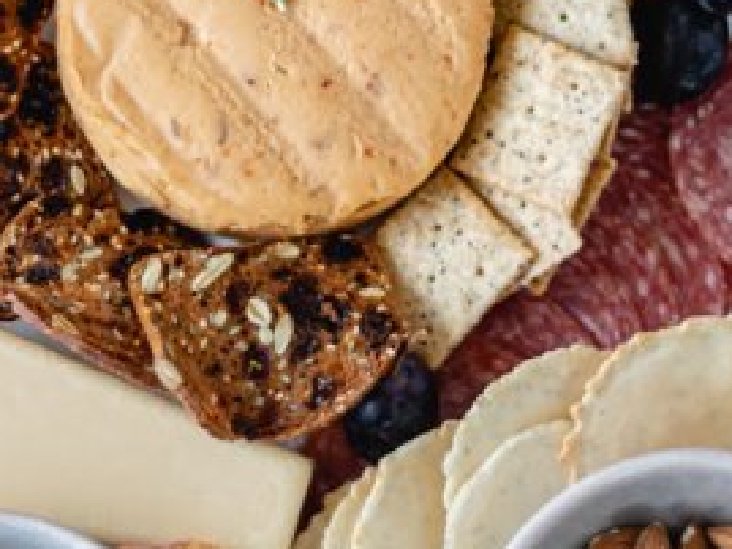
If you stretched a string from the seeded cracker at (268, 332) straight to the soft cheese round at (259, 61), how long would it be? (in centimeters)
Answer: 6.6
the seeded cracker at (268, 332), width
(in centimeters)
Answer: 6.3
